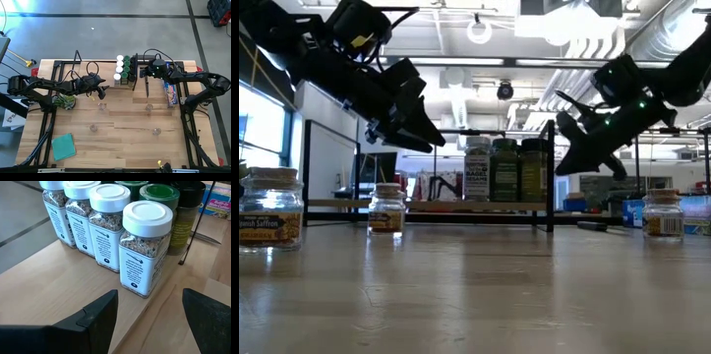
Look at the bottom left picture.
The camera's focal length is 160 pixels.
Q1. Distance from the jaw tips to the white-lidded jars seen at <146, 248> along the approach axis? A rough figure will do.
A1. About 2 inches

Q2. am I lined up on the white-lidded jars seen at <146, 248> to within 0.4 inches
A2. No

